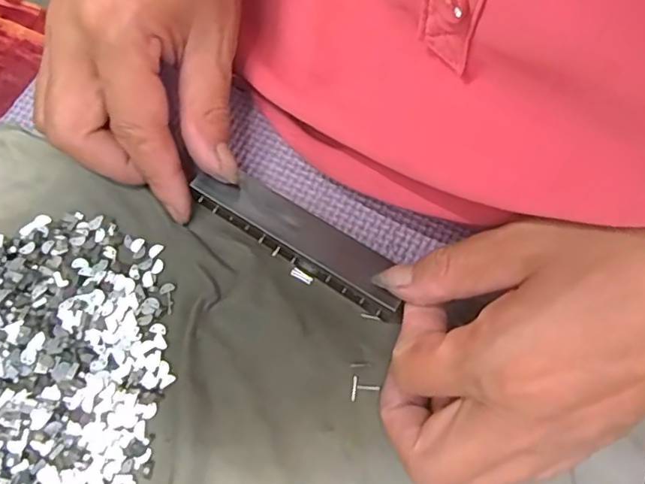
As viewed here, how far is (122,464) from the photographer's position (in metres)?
0.202

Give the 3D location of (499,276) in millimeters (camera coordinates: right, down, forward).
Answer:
(57, 11, 184)

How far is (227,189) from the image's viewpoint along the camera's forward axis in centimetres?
22.9

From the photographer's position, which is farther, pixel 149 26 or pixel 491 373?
pixel 149 26

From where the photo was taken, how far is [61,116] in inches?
8.12

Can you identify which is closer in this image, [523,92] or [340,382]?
[523,92]

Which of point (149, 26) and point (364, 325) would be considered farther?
point (364, 325)

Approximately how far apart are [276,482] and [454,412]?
0.070 meters

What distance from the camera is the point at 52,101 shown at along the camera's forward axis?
20.8 centimetres

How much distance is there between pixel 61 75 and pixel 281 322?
0.125 metres

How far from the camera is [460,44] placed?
173 mm

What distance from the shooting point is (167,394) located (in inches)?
8.37

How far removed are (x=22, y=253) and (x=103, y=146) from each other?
0.056 metres

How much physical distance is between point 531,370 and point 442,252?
2.07 inches

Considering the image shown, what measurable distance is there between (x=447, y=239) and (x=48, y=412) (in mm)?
172

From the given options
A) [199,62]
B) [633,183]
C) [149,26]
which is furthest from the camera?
[199,62]

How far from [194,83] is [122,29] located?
35mm

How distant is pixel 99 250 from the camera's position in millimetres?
231

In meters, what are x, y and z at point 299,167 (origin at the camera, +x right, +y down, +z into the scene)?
(-0.010, -0.034, 0.254)

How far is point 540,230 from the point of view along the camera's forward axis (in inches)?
6.91

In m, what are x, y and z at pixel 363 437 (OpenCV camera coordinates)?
(0.015, 0.073, 0.210)

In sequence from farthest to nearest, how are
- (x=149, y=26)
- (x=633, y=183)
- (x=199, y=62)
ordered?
(x=199, y=62) → (x=149, y=26) → (x=633, y=183)

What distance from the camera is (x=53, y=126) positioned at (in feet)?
0.686
